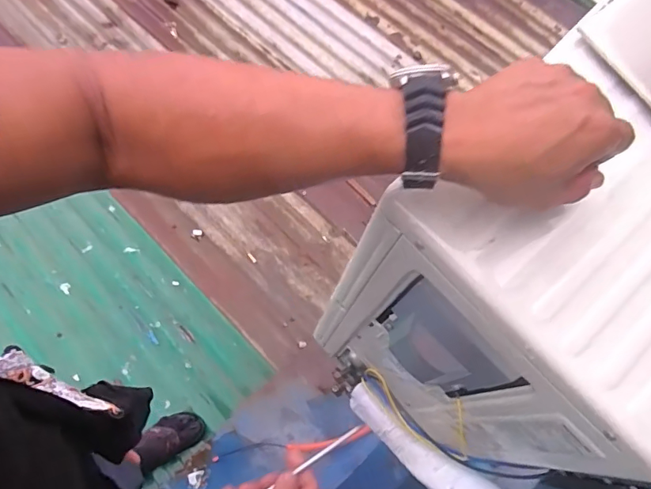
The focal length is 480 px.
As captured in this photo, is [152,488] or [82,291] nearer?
[152,488]

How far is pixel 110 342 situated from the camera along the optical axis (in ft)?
4.790

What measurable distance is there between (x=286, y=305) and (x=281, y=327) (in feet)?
0.243

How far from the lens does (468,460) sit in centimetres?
60.9

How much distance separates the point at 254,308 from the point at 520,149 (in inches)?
51.81

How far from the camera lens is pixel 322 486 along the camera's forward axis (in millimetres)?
1173

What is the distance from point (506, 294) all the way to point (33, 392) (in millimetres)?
432

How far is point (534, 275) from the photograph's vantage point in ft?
1.192

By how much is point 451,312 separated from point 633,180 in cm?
17.9

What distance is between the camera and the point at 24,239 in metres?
1.537

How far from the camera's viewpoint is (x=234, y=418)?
1.378 m

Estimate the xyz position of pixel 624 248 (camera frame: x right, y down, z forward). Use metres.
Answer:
(0.232, 0.005, 0.379)

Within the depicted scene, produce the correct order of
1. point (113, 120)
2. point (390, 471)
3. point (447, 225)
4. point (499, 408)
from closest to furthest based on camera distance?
point (113, 120) → point (447, 225) → point (499, 408) → point (390, 471)

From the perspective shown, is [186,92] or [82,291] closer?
[186,92]

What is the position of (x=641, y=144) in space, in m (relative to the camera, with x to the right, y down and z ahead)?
(0.264, -0.082, 0.415)

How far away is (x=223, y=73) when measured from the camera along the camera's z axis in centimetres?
30.4

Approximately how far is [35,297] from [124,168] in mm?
1445

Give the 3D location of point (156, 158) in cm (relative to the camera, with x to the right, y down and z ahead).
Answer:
(-10.8, -5.4, 30.5)

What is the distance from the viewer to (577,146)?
0.991 feet

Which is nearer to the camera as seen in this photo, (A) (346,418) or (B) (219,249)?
(A) (346,418)

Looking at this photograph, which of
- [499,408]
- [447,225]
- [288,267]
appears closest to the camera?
[447,225]

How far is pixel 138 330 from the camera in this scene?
147.3 cm

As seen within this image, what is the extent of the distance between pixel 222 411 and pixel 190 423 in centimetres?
10.1
